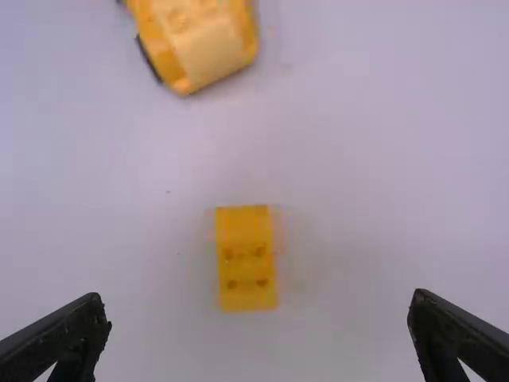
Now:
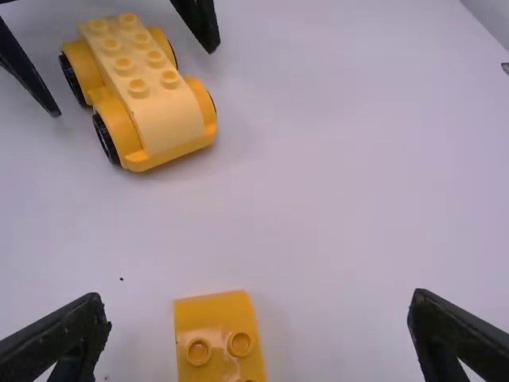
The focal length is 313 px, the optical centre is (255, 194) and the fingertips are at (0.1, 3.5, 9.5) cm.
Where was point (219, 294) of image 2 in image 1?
[245, 208]
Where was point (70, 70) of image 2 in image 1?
out of view
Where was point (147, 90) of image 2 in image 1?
[185, 23]
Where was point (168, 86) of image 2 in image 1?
[206, 14]
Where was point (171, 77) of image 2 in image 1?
[209, 4]
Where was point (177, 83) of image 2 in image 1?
[215, 9]
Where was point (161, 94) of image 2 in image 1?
[199, 24]
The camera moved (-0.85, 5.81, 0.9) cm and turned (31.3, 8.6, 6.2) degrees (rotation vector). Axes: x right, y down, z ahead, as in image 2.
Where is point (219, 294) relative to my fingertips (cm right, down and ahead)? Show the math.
Match in image 1: (245, 208)
Lens distortion: small
With the camera's turn undone = (245, 208) rotated by (-31.3, -8.6, -6.2) degrees = (202, 411)
Parallax in y = 411 - 294 = 117 px
Pixels from centre = 411 - 194 = 217 px
Depth = (focal length * move down - pixels from centre * move ahead) / parallax = (313 * 5.81 - 217 * 0.9) / 117 = (1818.53 - 195.3) / 117 = 1623.23 / 117 = 13.9 cm
Right of the camera = (x - centre x) * depth / focal length = (219 - 255) * 13.9 / 313 = -1.6 cm
Down from the camera = (y - centre y) * depth / focal length = (294 - 194) * 13.9 / 313 = 4.4 cm
Offset = (right, down, depth) - fingertips = (-1.6, 4.4, 13.9) - (0.1, 3.5, 9.5) = (-1.7, 0.9, 4.4) cm
Would closing now pinch that exact spot? no
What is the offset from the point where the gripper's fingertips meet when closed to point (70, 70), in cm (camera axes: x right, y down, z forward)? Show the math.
Match in image 1: out of view, so can't triangulate
Estimated depth ≈ 16.5 cm
Right of the camera ≈ -9.9 cm
Down from the camera ≈ -6.6 cm
Offset = (right, down, depth) - fingertips = (-9.9, -6.6, 16.5) - (0.1, 3.5, 9.5) = (-10.0, -10.1, 7.0) cm
Would closing now pinch that exact spot? no
